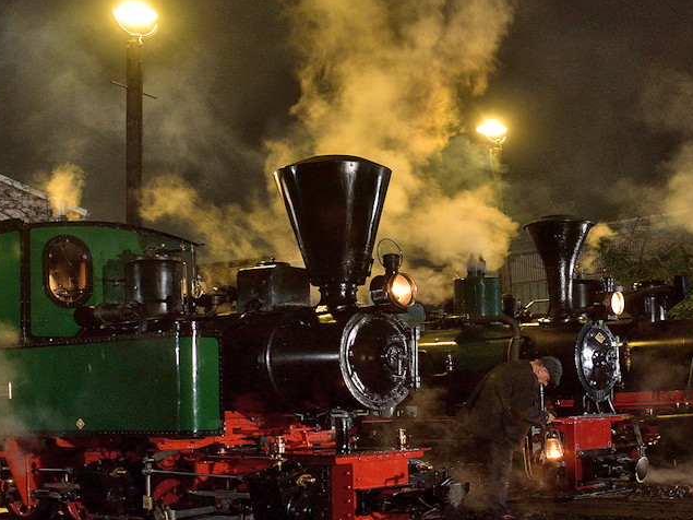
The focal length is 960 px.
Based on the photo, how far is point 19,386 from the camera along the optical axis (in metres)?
7.70

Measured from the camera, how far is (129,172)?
9.53 m

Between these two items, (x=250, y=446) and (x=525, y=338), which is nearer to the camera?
(x=250, y=446)

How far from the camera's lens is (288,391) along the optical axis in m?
6.71

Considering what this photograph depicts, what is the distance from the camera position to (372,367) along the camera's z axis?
22.3 ft

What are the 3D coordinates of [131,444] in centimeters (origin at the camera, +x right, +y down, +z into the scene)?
(-162, 139, 723)

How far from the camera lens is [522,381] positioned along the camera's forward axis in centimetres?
795

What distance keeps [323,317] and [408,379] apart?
831 mm

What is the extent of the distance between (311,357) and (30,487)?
2.87 m

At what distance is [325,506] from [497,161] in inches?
261

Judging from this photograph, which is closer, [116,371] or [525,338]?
[116,371]

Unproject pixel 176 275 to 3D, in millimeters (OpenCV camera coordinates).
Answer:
(-1343, 125, 7550)

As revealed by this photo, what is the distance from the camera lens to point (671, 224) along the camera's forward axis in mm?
16805

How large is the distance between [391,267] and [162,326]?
1.80 m

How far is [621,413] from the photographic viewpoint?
1097 cm

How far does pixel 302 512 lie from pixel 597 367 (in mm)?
4807

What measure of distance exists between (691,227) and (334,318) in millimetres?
9841

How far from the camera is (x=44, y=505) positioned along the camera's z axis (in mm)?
7905

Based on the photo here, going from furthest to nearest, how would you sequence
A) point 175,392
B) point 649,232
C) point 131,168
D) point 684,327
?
point 649,232
point 684,327
point 131,168
point 175,392

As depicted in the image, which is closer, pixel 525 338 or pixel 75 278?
pixel 75 278

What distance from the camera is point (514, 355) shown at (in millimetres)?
9480

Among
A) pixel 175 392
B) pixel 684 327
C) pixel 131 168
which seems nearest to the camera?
pixel 175 392

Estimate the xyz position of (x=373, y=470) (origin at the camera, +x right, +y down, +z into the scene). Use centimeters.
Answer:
(19, 143, 652)
